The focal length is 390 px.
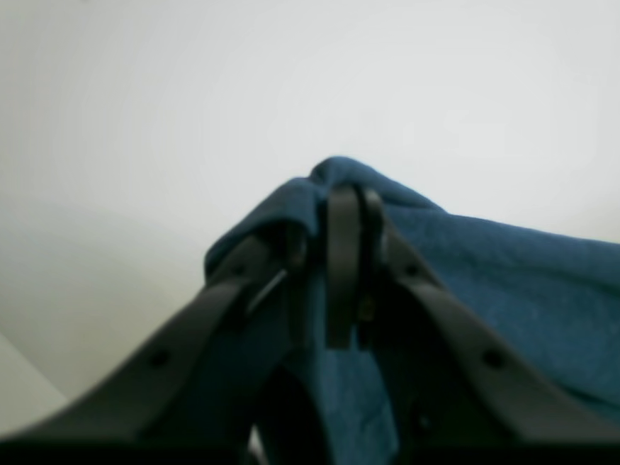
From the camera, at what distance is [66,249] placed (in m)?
0.596

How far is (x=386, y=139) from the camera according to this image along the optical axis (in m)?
0.521

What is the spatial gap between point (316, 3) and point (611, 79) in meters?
0.399

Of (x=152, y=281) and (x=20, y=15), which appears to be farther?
(x=152, y=281)

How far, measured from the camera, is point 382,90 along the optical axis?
492mm

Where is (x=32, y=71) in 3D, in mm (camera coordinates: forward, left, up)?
(480, 335, 194)

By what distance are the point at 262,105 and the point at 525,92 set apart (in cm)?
34.7

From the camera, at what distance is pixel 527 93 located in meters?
0.494

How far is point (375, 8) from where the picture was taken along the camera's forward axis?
45.0 centimetres

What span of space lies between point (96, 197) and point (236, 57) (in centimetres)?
28.0

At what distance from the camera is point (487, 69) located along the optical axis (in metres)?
0.480

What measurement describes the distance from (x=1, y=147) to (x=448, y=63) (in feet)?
1.936

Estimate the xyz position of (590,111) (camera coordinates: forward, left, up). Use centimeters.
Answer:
(50.4, -38.5, 16.6)

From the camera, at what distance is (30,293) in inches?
24.99

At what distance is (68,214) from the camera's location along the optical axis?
0.569 metres

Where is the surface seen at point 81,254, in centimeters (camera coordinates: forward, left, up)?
(60.0, 34.4, -3.3)

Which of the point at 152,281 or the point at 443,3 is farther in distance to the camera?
the point at 152,281

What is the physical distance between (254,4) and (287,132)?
150 mm

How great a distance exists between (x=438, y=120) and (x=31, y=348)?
2.511ft

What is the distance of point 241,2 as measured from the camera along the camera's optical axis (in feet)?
1.467
